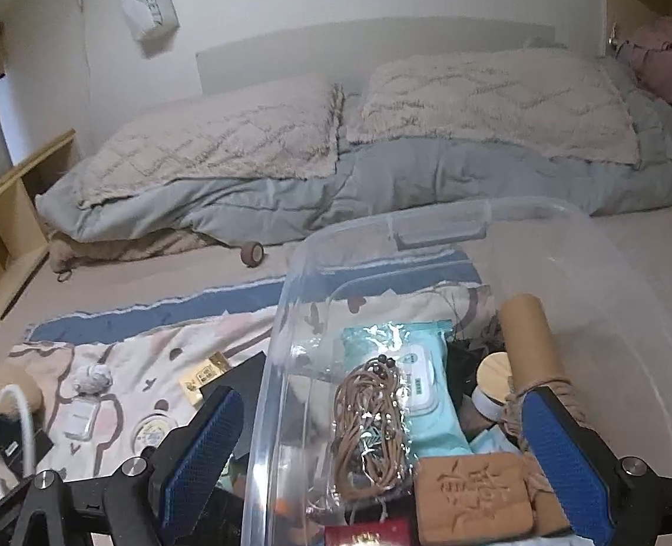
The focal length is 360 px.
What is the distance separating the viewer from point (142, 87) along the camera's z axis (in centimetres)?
98.2

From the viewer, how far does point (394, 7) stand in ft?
2.872

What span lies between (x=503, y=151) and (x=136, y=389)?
0.809 meters

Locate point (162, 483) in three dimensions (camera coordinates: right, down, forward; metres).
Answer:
(-0.043, 0.049, 0.069)

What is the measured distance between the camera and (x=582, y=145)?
633mm

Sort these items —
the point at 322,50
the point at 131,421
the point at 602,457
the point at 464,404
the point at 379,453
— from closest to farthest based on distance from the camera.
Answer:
the point at 602,457
the point at 379,453
the point at 464,404
the point at 131,421
the point at 322,50

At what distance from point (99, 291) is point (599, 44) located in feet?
5.658

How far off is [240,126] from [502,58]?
0.662m

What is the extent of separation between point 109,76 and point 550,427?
1.407 m

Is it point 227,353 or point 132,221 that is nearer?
point 227,353

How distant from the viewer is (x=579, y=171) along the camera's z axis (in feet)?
2.095

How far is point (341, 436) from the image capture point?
0.249 metres

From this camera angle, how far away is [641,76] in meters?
0.720

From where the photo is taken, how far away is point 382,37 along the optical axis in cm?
92.7

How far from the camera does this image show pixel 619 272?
20.9 centimetres

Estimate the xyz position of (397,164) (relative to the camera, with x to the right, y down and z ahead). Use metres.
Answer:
(0.116, -0.215, 0.688)

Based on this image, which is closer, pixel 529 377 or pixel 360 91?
pixel 529 377

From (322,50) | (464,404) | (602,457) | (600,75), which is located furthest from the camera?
(322,50)

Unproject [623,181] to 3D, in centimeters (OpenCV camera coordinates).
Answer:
(60.9, -21.1, 58.6)

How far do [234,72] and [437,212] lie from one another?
0.968 m

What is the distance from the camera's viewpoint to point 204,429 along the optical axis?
0.092m

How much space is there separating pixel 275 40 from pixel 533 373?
1098mm
